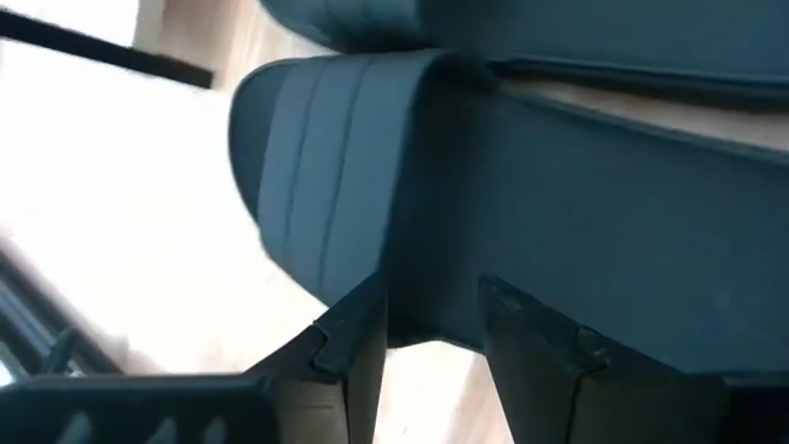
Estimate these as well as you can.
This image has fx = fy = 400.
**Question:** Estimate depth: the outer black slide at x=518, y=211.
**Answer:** About 12.7 cm.

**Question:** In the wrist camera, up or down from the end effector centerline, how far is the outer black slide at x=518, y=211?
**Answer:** 1.6 cm up.

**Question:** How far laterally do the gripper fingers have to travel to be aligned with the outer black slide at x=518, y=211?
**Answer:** 2.8 cm right.

